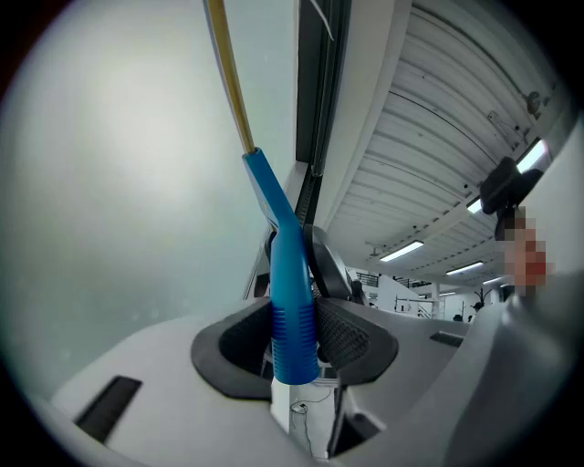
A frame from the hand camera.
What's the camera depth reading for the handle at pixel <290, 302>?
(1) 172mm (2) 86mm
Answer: (2) 86mm
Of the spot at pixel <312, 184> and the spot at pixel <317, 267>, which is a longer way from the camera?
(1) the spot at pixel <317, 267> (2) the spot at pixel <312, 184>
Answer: (2) the spot at pixel <312, 184>
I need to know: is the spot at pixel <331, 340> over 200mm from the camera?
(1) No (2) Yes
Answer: (1) No
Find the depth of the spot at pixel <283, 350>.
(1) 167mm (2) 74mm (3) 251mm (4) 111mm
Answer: (2) 74mm
